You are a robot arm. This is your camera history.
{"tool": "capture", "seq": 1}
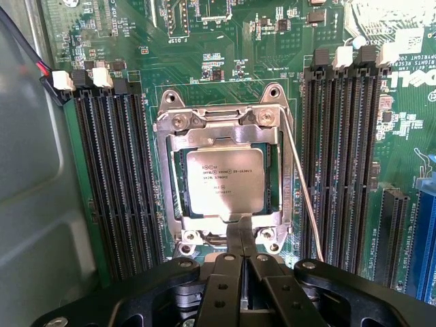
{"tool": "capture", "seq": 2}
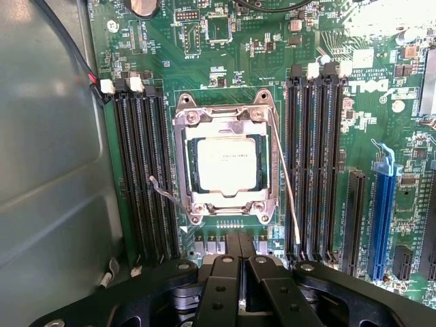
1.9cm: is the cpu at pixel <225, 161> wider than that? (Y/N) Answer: Y
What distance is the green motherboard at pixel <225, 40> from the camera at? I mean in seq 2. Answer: Around 18.1cm
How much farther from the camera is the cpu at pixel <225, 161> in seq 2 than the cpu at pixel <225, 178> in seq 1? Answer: 4.7cm
